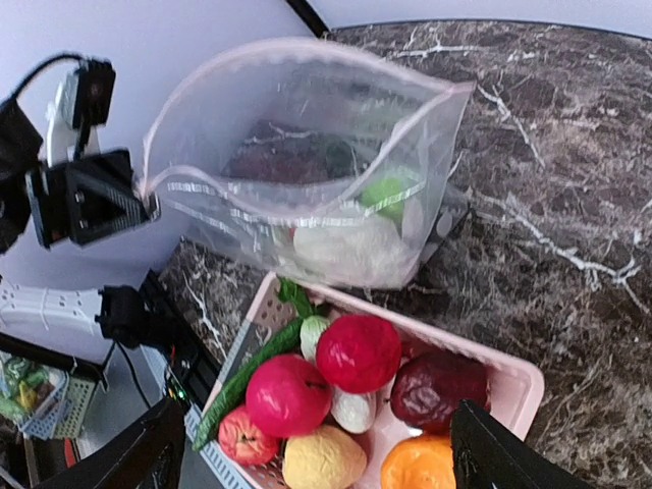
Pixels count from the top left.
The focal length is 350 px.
1. Can you estimate how wide the red ball at <359, 350> actually is?
Close to 7.0 centimetres.
2. Depth of the basket at <507, 391> from the viewer?
Around 26.3 centimetres.
3. In the actual world, the red ball at <359, 350> is how far from the orange ball at <420, 463>?
~10.8 centimetres
4. i need the depth for the red ball at <359, 350>
About 26.8 centimetres from the camera.
